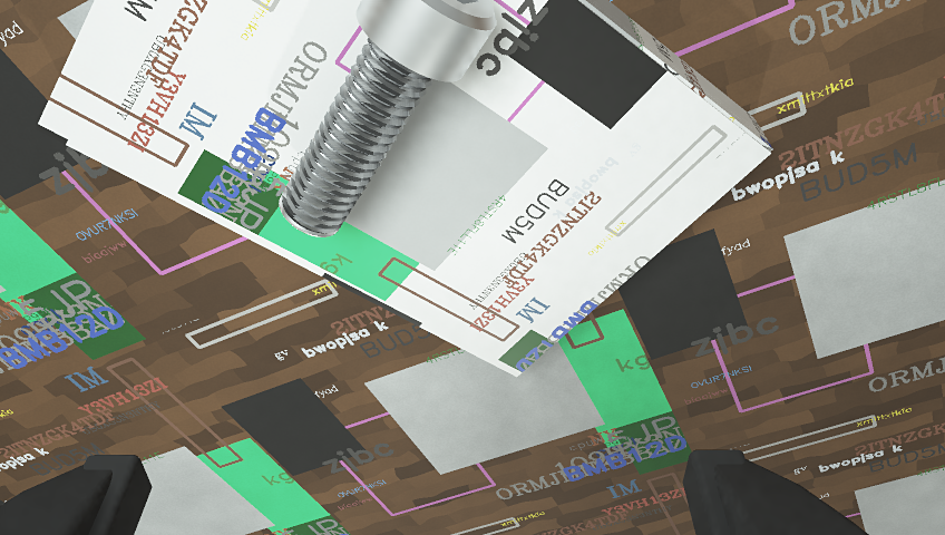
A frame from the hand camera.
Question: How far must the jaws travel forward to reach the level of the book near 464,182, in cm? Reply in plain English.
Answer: The along-axis distance from the fingertips to the book near 464,182 works out to 13 cm.

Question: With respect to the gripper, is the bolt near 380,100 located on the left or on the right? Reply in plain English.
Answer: The side of the gripper that the bolt near 380,100 is on is the left.

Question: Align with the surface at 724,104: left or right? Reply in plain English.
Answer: In this image, the surface at 724,104 sits on the gripper's right.

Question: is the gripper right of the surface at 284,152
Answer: Yes

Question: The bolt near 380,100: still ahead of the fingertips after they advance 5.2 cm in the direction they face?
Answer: Yes

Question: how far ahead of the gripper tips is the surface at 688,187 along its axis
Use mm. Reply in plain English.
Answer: Ignoring sideways offset, the surface at 688,187 is ahead of the fingertips along the tool axis by 134 mm.

